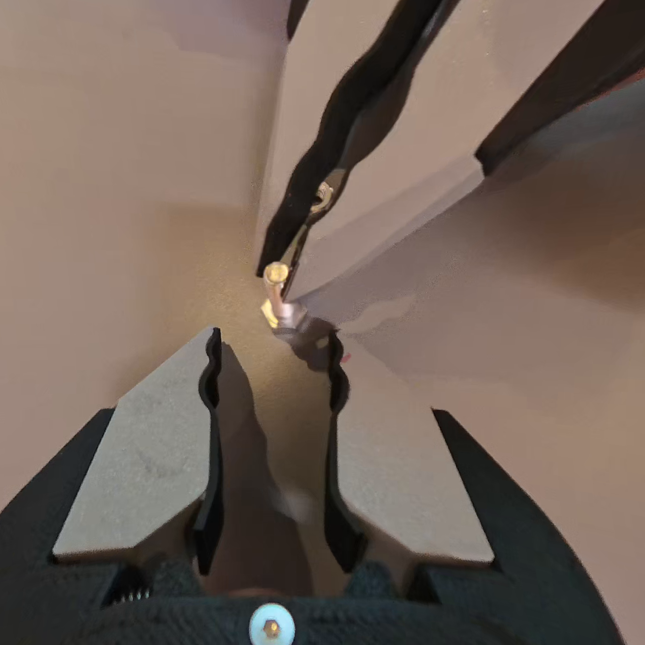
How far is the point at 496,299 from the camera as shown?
0.165m

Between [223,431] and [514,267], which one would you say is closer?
[223,431]

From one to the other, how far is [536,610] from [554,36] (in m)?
0.103

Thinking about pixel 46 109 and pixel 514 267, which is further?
pixel 46 109

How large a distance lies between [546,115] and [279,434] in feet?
0.388

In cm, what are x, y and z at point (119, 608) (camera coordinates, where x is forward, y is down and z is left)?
(4.4, 3.9, 2.8)

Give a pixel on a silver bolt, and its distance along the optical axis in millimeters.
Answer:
(277, 300), 135 millimeters

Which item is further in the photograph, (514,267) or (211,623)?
(514,267)

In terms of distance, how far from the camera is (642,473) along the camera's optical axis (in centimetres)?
14.1

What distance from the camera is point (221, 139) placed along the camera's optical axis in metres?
0.195

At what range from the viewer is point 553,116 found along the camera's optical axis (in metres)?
0.089

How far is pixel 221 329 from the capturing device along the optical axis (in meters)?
0.159

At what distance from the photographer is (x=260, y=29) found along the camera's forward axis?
0.221m

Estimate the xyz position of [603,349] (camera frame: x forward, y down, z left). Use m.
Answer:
(0.157, 0.012, -0.104)

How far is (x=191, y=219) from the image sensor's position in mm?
178

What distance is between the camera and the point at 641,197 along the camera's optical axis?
18.2 centimetres

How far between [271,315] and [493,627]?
0.122 m

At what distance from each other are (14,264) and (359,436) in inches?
7.29

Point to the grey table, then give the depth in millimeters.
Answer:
(44, 256), 170 millimeters
